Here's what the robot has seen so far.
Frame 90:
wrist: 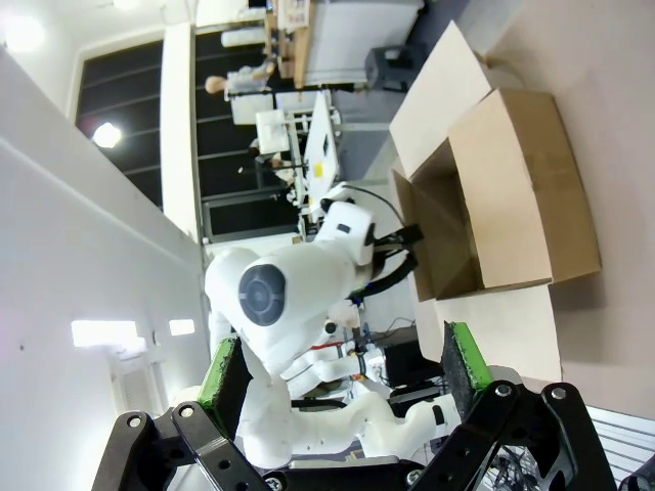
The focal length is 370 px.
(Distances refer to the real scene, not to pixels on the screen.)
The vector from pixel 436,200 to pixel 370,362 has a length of 151 cm.
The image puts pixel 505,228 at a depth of 42 cm.
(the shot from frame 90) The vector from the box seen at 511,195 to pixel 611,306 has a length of 20 cm.
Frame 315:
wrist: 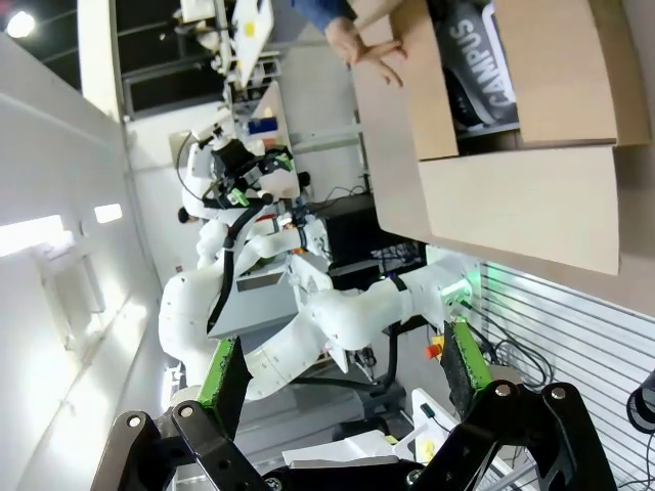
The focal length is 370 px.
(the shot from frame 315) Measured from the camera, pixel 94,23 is 301 cm away.
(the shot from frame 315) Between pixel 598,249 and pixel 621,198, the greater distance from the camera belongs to pixel 621,198.
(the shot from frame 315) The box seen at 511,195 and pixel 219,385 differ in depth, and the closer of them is pixel 219,385.
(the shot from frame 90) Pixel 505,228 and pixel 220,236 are 434 cm apart.
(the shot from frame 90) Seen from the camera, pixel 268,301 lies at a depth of 37 cm.
